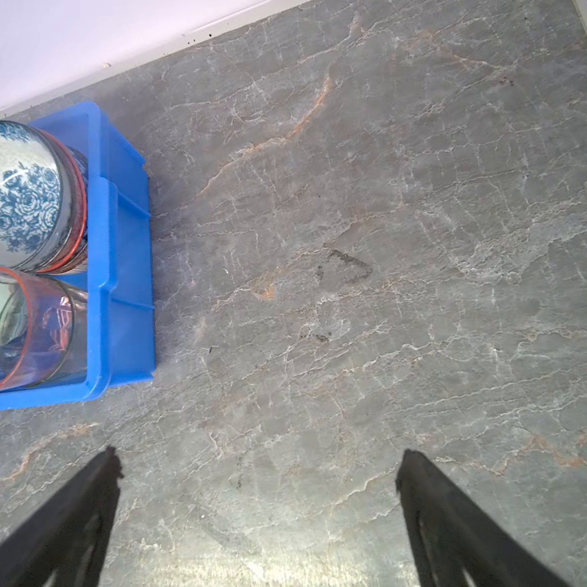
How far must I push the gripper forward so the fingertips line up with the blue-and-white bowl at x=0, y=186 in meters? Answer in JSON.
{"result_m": 0.249}
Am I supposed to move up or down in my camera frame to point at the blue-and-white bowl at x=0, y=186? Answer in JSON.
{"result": "up"}
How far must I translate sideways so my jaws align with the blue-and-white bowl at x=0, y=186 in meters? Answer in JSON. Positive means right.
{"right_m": -0.234}
